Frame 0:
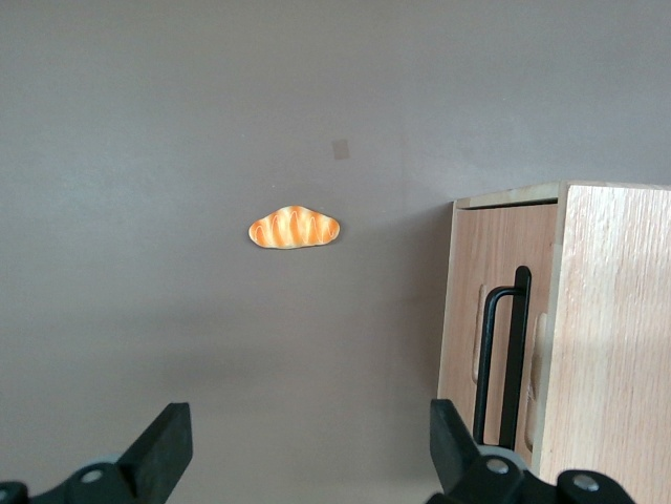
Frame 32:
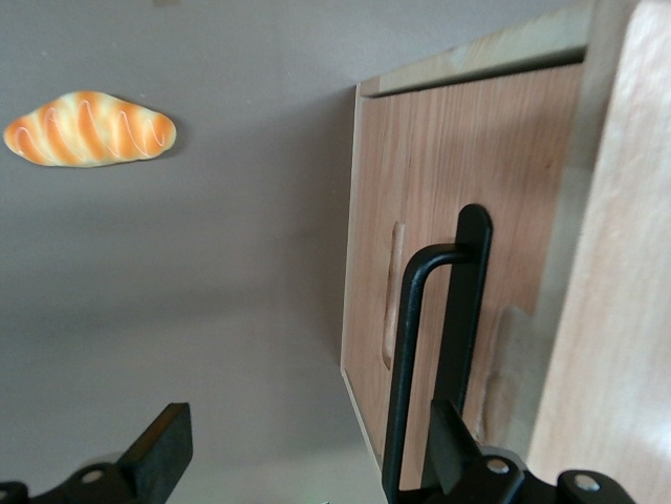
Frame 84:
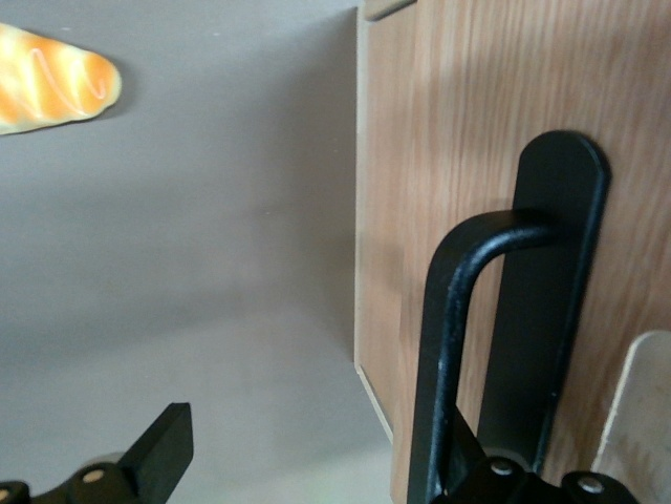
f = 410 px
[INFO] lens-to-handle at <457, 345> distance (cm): 11.8
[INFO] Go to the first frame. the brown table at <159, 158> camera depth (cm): 62.7
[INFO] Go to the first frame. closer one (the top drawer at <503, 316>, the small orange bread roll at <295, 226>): top drawer
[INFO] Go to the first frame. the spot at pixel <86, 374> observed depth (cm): 65.6
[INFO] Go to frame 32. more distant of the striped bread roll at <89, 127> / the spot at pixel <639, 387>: striped bread roll at <89, 127>
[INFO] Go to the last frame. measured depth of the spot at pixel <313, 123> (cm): 33.5
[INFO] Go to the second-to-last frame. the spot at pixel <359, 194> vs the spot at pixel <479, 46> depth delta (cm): 23.6
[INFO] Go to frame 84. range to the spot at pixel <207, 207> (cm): 33.6
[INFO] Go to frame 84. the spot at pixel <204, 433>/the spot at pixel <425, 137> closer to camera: spot at pixel <425, 137>
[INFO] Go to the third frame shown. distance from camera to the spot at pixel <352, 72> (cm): 32.9
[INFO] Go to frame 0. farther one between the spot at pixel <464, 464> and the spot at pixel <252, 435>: spot at pixel <252, 435>
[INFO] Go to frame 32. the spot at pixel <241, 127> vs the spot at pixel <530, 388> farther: spot at pixel <241, 127>
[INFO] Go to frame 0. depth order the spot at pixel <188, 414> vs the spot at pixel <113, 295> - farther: spot at pixel <113, 295>
